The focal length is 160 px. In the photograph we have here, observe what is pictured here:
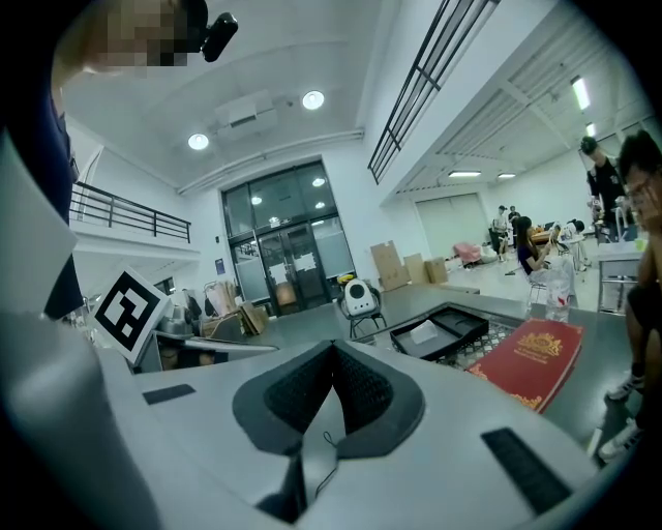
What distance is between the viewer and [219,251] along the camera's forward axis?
4091 mm

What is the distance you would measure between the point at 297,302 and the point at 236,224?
3.15 m

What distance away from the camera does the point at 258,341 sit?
2.73 meters

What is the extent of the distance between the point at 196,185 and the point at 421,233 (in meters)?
7.34

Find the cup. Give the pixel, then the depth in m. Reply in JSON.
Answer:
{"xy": [422, 332], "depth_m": 0.484}

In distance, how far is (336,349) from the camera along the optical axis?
0.321 ft

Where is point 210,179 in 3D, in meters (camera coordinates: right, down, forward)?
(-3.934, -2.751, 3.960)

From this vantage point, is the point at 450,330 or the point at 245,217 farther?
the point at 245,217

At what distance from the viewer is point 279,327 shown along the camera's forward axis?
332.1 cm

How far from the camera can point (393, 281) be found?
390.5cm

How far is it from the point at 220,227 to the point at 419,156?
17.456 ft

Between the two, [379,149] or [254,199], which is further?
[254,199]

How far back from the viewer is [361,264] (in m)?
4.19

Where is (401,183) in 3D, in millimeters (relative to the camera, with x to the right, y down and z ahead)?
(1610, -1847, 3181)

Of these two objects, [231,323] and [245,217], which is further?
[245,217]

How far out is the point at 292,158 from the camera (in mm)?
4227

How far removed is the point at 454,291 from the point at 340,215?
10.791ft

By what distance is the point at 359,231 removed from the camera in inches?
166.26
